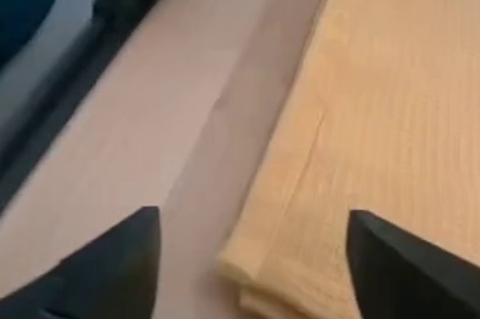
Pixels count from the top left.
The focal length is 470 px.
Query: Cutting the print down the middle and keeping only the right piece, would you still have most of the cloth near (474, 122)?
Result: yes
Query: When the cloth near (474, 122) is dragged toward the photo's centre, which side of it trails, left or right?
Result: right
